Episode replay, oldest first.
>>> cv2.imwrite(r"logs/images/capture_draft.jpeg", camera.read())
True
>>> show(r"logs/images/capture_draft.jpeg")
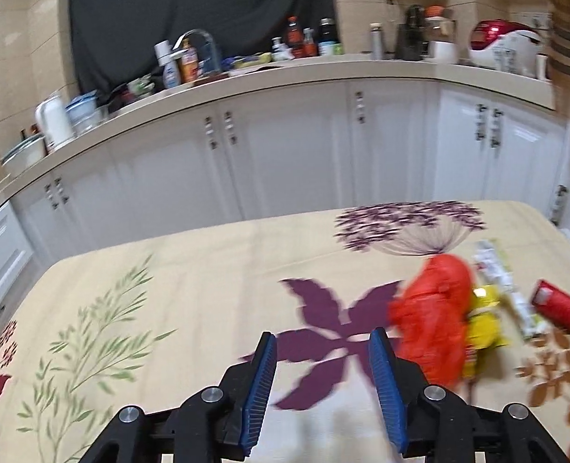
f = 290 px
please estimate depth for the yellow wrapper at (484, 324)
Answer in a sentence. From the viewpoint of this photo, the yellow wrapper at (484, 324) is 5.4 inches away.
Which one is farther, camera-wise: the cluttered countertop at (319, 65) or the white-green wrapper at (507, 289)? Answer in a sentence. Looking at the cluttered countertop at (319, 65) and the white-green wrapper at (507, 289), the one further back is the cluttered countertop.
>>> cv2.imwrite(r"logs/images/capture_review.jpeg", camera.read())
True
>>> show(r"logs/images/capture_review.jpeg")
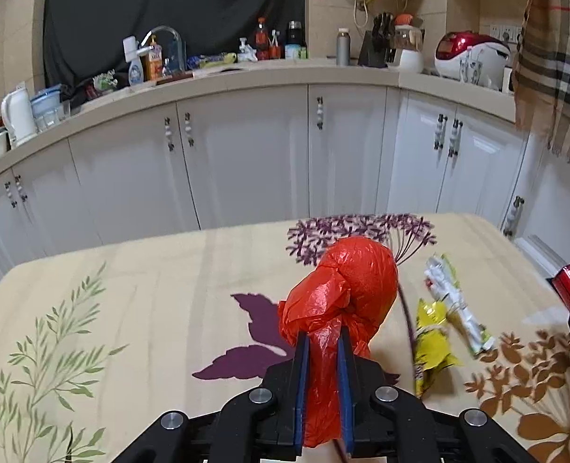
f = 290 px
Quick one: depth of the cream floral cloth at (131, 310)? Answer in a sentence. Measured from the camera, the cream floral cloth at (131, 310) is 9.1 inches away.
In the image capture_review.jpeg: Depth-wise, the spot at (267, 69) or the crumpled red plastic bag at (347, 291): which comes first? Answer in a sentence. Out of the spot at (267, 69) and the crumpled red plastic bag at (347, 291), closest to the camera is the crumpled red plastic bag at (347, 291).
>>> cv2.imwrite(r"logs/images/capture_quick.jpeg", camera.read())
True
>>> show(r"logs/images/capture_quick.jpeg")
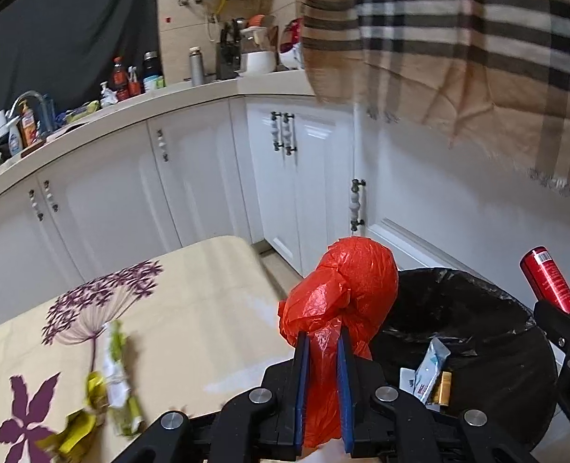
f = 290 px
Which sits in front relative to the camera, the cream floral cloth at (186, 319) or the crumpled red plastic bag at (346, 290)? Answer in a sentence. Between the crumpled red plastic bag at (346, 290) and the cream floral cloth at (186, 319), the nearer to the camera turns out to be the crumpled red plastic bag.
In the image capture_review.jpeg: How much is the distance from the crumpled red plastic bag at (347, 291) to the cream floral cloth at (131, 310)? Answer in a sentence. The distance separating the crumpled red plastic bag at (347, 291) and the cream floral cloth at (131, 310) is roughly 8.2 inches.
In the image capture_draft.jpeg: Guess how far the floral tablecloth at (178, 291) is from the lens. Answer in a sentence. The camera depth at the floral tablecloth at (178, 291) is 10.1 inches.
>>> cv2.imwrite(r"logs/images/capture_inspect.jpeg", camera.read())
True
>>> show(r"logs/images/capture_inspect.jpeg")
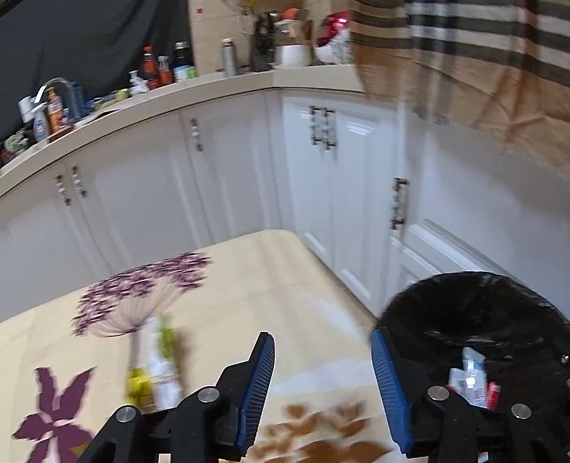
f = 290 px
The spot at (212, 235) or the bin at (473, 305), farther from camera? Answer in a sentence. Comparing the spot at (212, 235) with the bin at (473, 305), the object at greater depth is the spot at (212, 235).
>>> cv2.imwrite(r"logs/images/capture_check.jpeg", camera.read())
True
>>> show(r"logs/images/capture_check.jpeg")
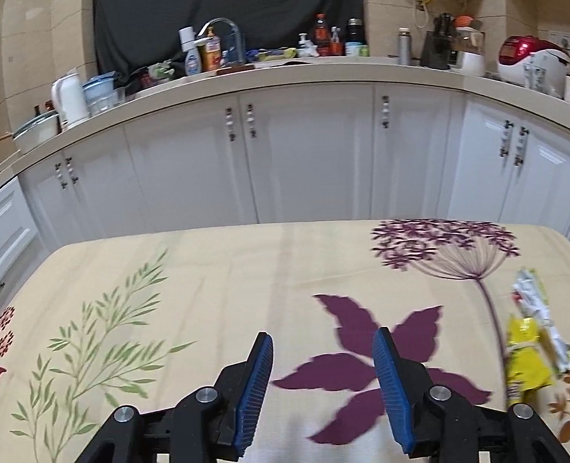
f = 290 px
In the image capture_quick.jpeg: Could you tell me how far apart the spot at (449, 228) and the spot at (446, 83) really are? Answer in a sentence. Measured point to point, the spot at (449, 228) and the spot at (446, 83) are 9.1 inches apart.
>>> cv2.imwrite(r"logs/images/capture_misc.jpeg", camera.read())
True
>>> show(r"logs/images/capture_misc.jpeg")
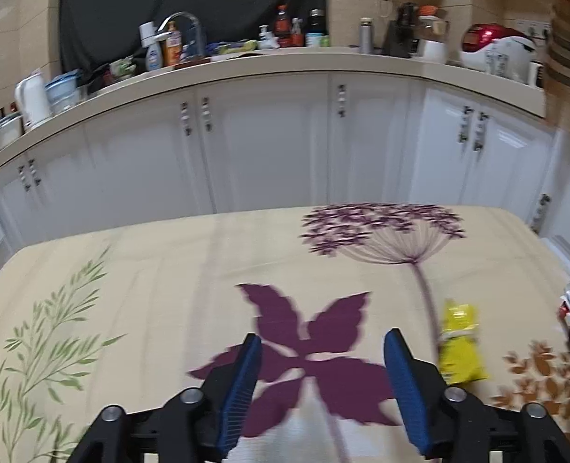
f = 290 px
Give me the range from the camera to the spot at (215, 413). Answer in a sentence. From the viewpoint of this photo, the spot at (215, 413) is 2.7 inches away.
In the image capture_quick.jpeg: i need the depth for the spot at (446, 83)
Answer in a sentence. The camera sees the spot at (446, 83) at a depth of 10.3 inches.
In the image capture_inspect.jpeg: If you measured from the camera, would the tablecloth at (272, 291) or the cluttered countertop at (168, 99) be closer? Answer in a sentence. Of the two, the tablecloth at (272, 291) and the cluttered countertop at (168, 99), the one nearest the camera is the tablecloth.
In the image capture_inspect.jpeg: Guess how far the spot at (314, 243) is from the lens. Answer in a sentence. From where the picture was taken, the spot at (314, 243) is about 43.4 inches away.
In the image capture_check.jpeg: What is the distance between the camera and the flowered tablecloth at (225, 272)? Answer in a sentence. Along the camera's viewing axis, the flowered tablecloth at (225, 272) is 10.1 inches out.
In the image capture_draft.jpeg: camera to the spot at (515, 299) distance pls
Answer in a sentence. Along the camera's viewing axis, the spot at (515, 299) is 6.0 inches out.
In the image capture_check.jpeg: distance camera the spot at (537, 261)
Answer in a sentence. Along the camera's viewing axis, the spot at (537, 261) is 8.2 inches out.
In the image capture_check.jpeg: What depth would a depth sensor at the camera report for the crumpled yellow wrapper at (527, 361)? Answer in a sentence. The camera depth at the crumpled yellow wrapper at (527, 361) is 4.4 inches.
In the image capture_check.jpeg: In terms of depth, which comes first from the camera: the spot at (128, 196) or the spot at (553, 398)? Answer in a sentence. From the camera's viewpoint, the closer of the spot at (128, 196) and the spot at (553, 398) is the spot at (553, 398).
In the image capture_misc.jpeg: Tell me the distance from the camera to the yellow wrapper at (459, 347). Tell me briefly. The yellow wrapper at (459, 347) sits 5.1 inches from the camera.
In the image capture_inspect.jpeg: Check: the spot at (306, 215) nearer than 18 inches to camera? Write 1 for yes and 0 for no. 0
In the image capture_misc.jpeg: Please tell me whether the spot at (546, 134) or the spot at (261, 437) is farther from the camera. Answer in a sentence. Of the spot at (546, 134) and the spot at (261, 437), the more distant from the viewpoint is the spot at (546, 134).
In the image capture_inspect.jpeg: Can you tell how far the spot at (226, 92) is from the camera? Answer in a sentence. The z-distance from the camera to the spot at (226, 92) is 33.9 inches.
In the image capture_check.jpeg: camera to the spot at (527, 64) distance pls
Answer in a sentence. Relative to the camera, the spot at (527, 64) sits at a depth of 21.2 inches.
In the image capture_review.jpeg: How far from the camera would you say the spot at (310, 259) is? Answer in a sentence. In camera coordinates, the spot at (310, 259) has a depth of 10.6 inches.
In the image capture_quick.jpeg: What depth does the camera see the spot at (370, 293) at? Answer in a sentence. By my estimate, the spot at (370, 293) is 4.6 inches from the camera.
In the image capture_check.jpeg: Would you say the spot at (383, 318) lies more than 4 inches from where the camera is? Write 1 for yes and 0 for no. 1
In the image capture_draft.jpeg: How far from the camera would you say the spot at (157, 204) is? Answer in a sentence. From where the picture was taken, the spot at (157, 204) is about 40.5 inches away.
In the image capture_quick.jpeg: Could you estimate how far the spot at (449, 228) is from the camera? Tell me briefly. The depth of the spot at (449, 228) is 15.8 inches.
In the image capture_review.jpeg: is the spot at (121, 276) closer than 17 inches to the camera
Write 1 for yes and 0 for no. 1
